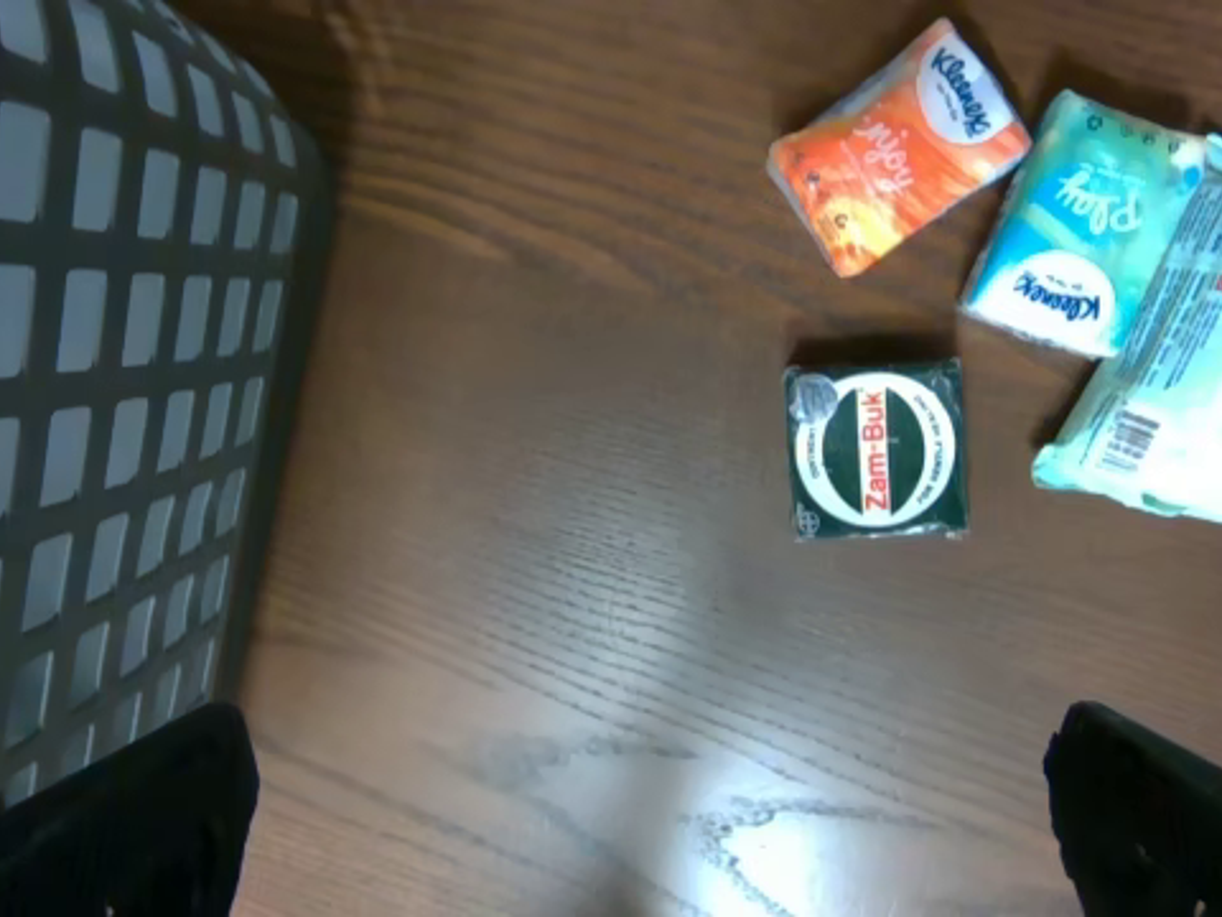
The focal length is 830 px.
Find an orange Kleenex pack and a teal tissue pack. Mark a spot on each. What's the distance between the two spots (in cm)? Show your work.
Orange Kleenex pack: pixel (892, 149), depth ≈ 26.9 cm
Teal tissue pack: pixel (1075, 217), depth ≈ 26.7 cm
Difference across the image ≈ 6.4 cm
Depth difference = 26.9 - 26.7 = 0.2 cm
Total distance = sqrt(difference across the image^2 + depth difference^2) = sqrt(6.4^2 + 0.2^2) = 6.4 cm
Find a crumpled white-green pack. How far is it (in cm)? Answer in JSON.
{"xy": [1220, 357], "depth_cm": 25.9}
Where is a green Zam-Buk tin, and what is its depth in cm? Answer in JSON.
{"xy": [877, 452], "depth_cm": 29.5}
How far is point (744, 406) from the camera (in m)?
0.326
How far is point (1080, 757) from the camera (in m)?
0.089
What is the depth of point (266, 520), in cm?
36.5
